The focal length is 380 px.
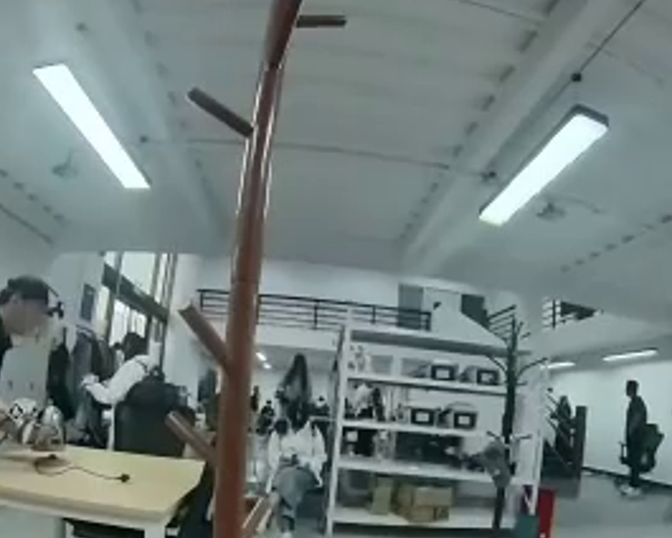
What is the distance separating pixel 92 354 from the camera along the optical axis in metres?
3.896

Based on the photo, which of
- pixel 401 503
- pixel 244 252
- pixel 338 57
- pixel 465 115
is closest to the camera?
pixel 244 252

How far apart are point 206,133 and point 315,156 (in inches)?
30.54

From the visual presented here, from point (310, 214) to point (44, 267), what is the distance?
9.502ft

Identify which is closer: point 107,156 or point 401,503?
point 107,156

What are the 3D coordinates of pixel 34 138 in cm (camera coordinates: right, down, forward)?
(-217.8, -114.7, 254.0)

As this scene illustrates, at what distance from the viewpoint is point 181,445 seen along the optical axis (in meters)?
1.921

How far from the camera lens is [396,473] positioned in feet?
9.450

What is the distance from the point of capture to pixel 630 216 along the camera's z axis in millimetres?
2978

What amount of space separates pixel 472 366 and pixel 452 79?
2.401m

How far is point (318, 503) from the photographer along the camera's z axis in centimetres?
284.5

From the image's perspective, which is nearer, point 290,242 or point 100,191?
point 100,191

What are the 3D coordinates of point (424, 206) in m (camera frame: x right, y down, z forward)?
(0.753, -0.548, 3.427)

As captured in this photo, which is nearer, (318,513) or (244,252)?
(244,252)

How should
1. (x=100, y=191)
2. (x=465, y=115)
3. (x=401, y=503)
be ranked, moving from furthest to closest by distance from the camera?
(x=100, y=191)
(x=401, y=503)
(x=465, y=115)

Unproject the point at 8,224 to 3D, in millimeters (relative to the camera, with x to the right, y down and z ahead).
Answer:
(-3021, -654, 3093)

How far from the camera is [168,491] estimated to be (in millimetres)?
1111

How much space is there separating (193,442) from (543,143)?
7.339ft

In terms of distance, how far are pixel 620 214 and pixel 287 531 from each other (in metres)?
3.653

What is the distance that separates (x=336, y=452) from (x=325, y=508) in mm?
487

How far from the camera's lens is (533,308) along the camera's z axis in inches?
168.40

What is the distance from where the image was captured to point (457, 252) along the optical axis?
4.209 m

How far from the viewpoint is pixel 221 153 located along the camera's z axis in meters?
2.924
